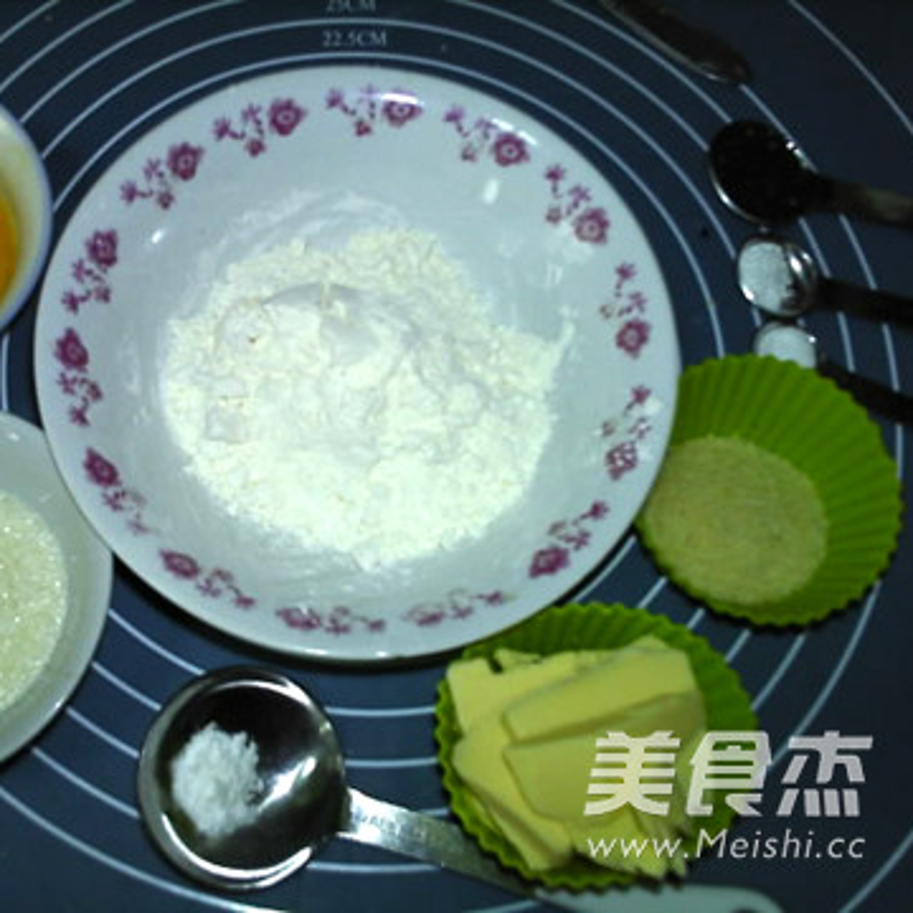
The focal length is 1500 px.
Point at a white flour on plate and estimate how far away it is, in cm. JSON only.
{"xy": [361, 396], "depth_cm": 43.2}
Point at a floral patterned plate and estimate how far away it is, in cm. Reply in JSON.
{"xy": [336, 194], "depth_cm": 47.4}
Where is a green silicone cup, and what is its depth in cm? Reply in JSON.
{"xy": [592, 637], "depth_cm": 42.6}
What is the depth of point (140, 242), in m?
0.449
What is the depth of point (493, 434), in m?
0.437
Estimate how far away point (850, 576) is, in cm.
43.3
